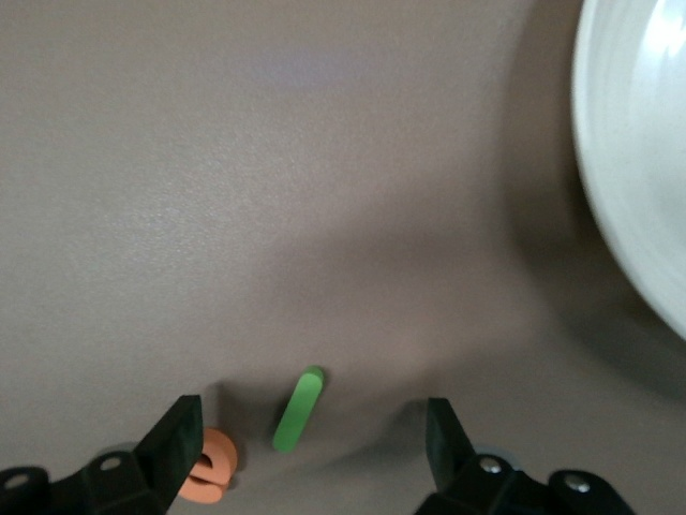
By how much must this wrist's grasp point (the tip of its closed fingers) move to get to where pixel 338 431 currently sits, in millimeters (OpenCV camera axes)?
(8, 6, -5)

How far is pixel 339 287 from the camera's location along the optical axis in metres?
0.154

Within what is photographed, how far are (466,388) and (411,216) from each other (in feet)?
0.221

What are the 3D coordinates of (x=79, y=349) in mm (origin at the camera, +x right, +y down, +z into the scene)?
(-105, 36, 163)

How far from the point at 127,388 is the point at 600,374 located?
0.590ft

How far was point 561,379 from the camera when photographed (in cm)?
15.0

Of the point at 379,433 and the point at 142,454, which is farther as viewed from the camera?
the point at 379,433

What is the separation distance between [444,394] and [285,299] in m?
0.069

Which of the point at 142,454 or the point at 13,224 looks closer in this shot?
the point at 142,454

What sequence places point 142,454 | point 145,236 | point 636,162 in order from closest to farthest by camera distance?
point 142,454 < point 636,162 < point 145,236

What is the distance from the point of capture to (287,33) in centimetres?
14.7

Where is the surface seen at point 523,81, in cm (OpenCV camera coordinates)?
(6.1, -6.2, 14.2)

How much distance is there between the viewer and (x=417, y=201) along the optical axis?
0.149 m

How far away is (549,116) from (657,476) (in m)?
0.137

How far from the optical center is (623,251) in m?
0.128

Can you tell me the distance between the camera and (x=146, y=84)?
152 mm

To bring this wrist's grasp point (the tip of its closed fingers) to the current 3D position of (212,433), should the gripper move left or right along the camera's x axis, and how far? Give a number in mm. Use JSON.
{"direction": "left", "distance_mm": 40}

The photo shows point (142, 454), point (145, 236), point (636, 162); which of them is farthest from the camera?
point (145, 236)

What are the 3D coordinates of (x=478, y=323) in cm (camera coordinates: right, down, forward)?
(4.8, 2.3, 15.1)

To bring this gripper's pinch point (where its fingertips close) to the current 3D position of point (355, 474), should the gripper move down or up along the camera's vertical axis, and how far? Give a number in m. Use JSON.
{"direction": "down", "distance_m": 0.024}

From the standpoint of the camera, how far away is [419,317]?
0.501 feet

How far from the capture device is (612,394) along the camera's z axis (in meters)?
0.149

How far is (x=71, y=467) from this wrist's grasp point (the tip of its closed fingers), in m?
0.104

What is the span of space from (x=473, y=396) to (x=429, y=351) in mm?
24

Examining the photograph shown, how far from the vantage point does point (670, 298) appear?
130 millimetres

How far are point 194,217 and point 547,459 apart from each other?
16.0 cm
